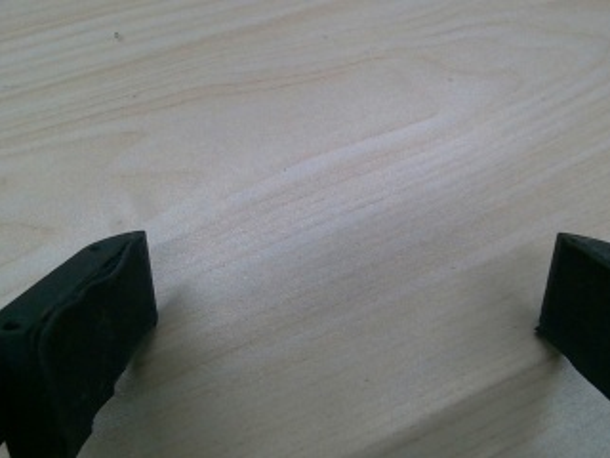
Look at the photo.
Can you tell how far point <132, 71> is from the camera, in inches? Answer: 5.5 in
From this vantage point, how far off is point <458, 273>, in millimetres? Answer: 109 mm
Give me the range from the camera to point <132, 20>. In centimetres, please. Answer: 15.1 cm
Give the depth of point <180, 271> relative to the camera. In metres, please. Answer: 0.110 m
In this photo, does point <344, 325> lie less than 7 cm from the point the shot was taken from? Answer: No
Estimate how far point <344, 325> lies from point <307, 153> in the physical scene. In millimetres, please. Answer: 52 mm
